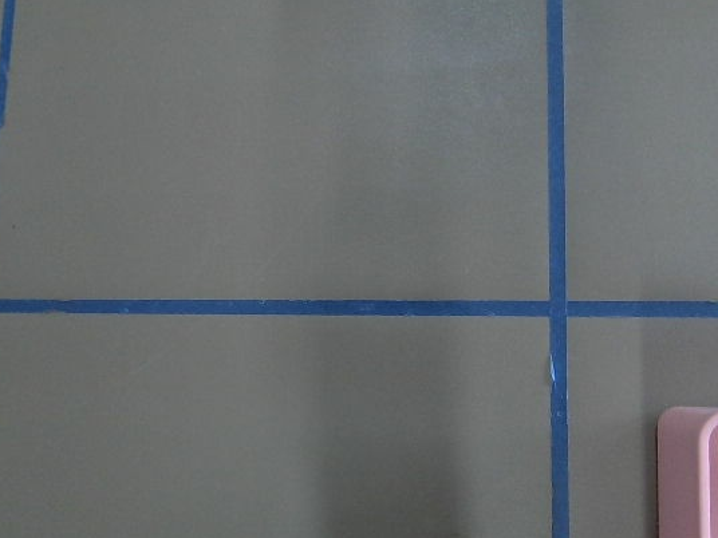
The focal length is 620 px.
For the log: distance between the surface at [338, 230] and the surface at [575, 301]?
About 15.9 cm
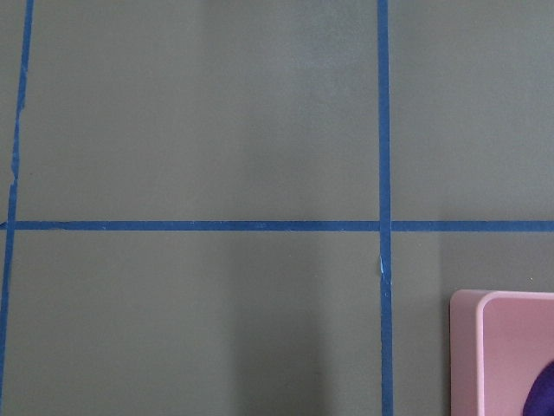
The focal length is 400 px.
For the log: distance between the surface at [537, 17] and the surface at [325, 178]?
About 25.4 cm
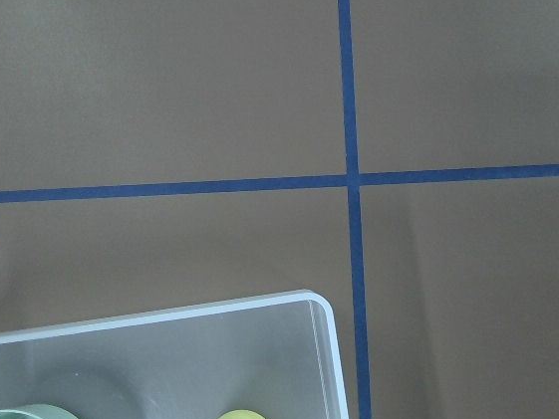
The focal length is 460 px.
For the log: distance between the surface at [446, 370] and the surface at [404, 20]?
About 28.7 cm
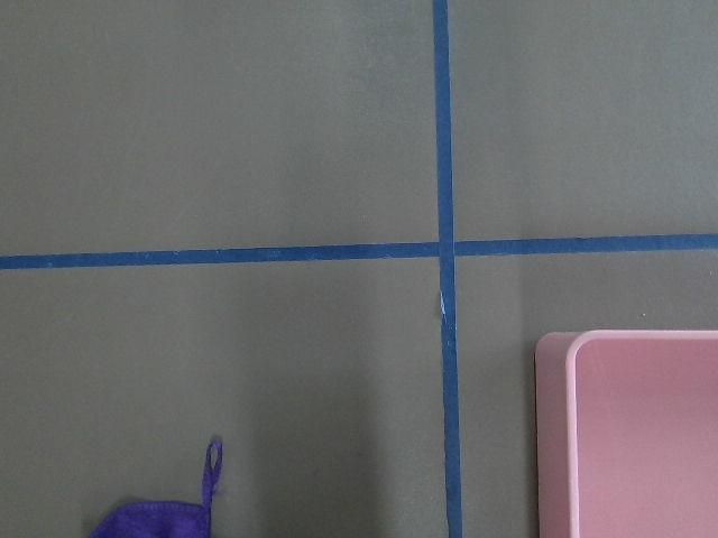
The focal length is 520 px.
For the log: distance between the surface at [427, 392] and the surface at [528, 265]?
About 11.0 cm
